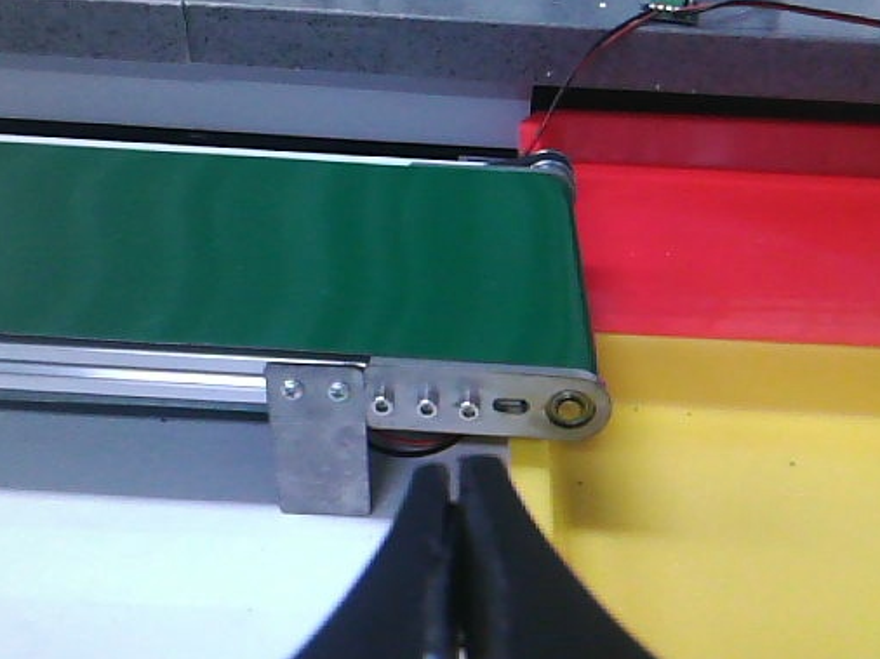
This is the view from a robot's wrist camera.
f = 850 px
For a 0.02 m opening, is the metal bracket narrow enough? (Y/N) N.
How far is the yellow tray at pixel (x=769, y=559) from where the picture was taken? (Unit: metres) Approx. 0.30 m.
Which is the far one, the red tray at pixel (x=769, y=246) or the metal bracket? The red tray.
